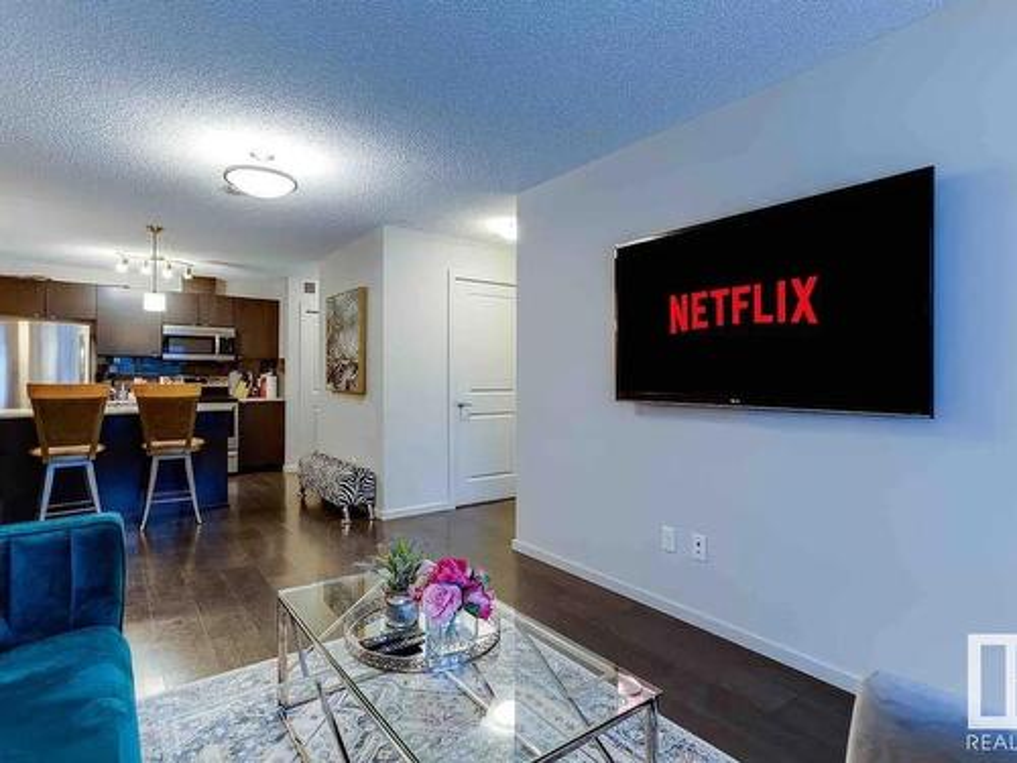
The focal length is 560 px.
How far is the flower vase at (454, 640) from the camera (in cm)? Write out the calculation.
Endpoints: (455, 612), (455, 667)
True size: about 15.5 cm
Size in pixels = 667 - 612 = 55 px
Distance = focal length * true size / size in pixels = 560 * 15.5 / 55 = 157.8 cm
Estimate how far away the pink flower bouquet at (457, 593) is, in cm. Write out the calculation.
Endpoints: (410, 593), (493, 594)
True size: about 23.2 cm
Size in pixels = sqrt((493 - 410)^2 + (594 - 593)^2) = 83 px
Distance = focal length * true size / size in pixels = 560 * 23.2 / 83 = 156.5 cm
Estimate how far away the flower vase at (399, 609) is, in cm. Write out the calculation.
Endpoints: (401, 593), (401, 631)
True size: about 11.4 cm
Size in pixels = 631 - 593 = 38 px
Distance = focal length * true size / size in pixels = 560 * 11.4 / 38 = 168.0 cm
